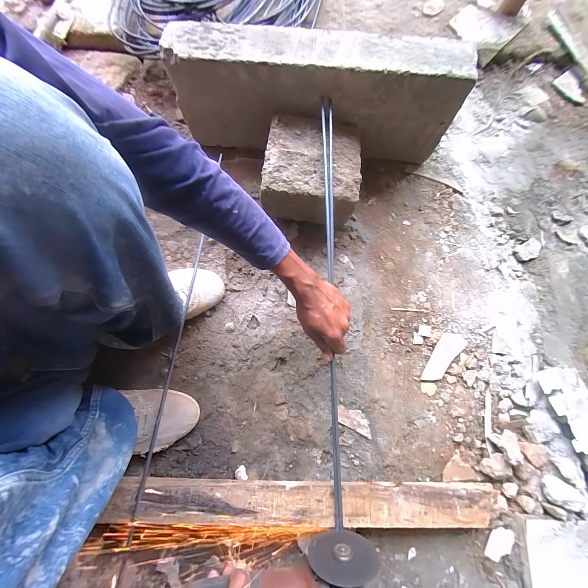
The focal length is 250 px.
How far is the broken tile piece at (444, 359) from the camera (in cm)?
54.0
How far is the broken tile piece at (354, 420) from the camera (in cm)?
50.6
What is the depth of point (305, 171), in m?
0.50
